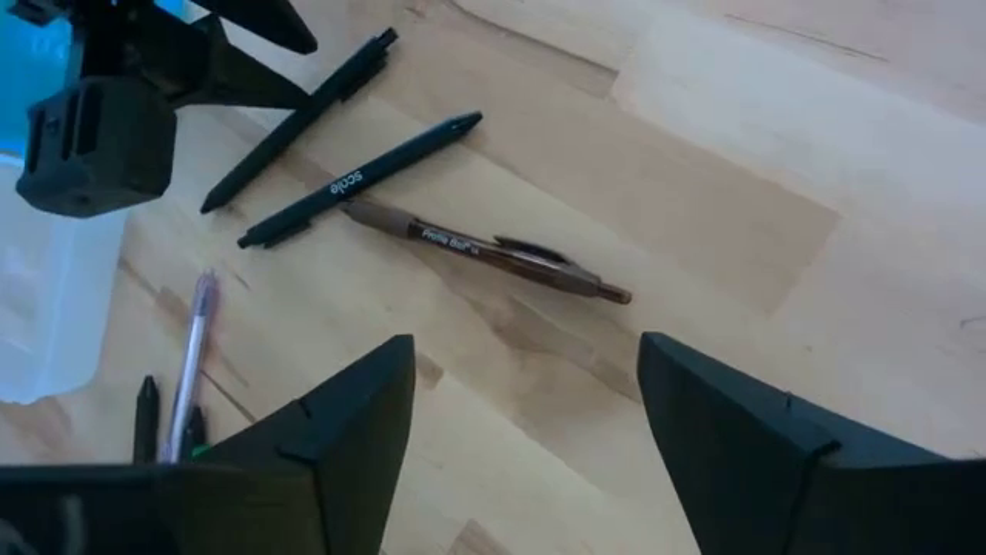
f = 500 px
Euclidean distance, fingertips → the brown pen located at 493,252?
Approx. 107mm.
